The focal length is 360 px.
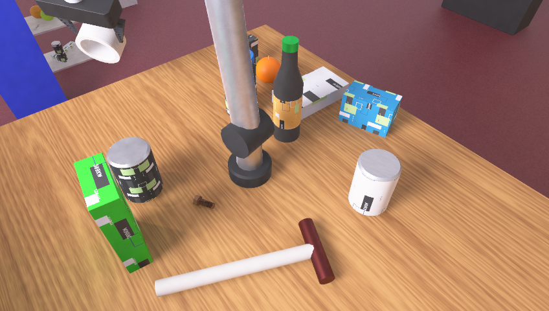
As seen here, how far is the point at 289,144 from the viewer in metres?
0.79

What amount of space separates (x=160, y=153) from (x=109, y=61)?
286mm

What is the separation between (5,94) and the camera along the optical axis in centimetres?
163.4

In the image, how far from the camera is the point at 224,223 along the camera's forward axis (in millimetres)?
651

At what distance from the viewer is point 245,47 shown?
0.52 meters

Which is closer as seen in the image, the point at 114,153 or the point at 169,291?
the point at 169,291

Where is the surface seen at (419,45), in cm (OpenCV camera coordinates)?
(103.4, -78.4, 255.7)

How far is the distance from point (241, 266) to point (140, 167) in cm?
24.1

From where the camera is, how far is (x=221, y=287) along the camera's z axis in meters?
0.57

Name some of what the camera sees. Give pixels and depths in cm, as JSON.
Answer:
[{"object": "hammer", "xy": [256, 265], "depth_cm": 57.1}, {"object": "box", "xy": [369, 108], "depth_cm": 77.5}, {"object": "can", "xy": [374, 181], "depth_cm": 58.9}]

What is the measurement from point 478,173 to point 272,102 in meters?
0.48

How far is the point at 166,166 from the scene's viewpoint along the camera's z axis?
0.74 m

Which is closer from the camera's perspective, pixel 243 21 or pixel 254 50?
pixel 243 21

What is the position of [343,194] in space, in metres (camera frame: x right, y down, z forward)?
(0.134, 0.075, 0.697)

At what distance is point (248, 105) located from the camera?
58.4 centimetres

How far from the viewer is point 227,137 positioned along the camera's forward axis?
24.97 inches

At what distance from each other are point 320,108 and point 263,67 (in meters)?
0.18

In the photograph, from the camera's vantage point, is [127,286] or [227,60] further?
[127,286]
